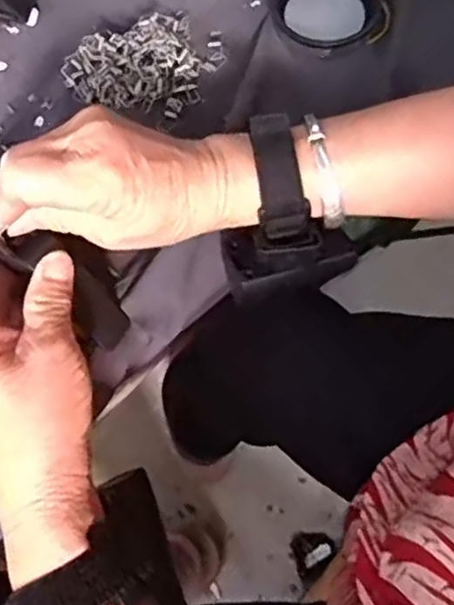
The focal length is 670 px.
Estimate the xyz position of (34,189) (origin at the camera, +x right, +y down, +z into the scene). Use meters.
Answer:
(-0.088, -0.052, 0.298)

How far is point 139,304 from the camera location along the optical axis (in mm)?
386

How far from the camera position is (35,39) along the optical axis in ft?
1.46

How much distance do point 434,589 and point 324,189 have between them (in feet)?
0.60

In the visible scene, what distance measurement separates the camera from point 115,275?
39.3cm

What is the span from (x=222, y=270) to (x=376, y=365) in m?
0.16

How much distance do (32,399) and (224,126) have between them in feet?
0.67

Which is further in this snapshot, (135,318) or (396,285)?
(396,285)

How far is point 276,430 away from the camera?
1.656ft

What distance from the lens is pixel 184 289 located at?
39.4cm

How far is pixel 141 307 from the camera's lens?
0.39 metres

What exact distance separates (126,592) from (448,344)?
0.29 m

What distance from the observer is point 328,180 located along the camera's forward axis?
33.9 cm

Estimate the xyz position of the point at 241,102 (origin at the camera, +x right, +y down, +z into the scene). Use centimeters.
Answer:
(1.0, -12.8, 41.3)

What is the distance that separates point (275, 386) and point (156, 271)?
0.524ft

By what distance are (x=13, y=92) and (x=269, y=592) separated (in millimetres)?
609

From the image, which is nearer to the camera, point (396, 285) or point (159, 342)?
point (159, 342)

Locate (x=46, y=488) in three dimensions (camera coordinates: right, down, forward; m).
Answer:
(-0.076, 0.074, 0.300)

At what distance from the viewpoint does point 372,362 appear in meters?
0.50

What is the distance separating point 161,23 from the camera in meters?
0.42
